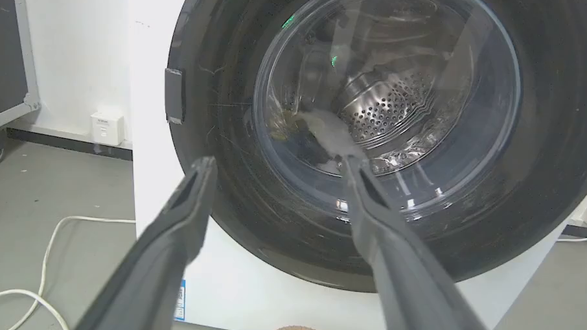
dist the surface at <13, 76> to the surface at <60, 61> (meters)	0.13
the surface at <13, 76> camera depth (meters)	0.86
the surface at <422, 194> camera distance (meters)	0.44
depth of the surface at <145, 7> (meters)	0.33
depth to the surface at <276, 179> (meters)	0.43
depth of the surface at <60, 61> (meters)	0.92
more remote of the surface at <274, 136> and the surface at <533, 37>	surface at <274, 136>
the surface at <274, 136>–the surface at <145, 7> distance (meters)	0.21
